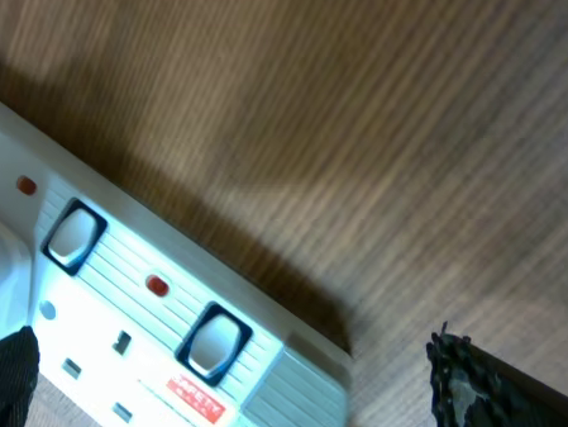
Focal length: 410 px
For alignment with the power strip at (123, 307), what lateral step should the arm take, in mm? The off-center distance of the power strip at (123, 307) from the gripper centerline is 34 mm to the left.
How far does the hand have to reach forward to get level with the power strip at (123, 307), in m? The along-axis distance from the fingertips to the power strip at (123, 307) works out to 0.028 m.
